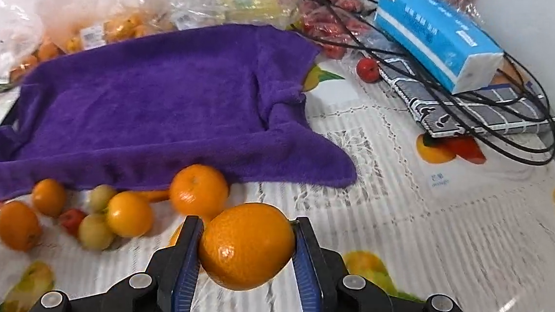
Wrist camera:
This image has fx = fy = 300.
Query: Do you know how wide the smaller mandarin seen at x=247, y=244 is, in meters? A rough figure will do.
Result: 0.04 meters
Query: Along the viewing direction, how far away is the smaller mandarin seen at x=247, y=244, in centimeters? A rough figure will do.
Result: 10 centimeters
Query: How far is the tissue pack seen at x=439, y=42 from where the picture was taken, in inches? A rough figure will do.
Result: 10 inches
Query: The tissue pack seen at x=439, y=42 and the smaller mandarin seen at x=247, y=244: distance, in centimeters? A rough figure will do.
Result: 29 centimeters
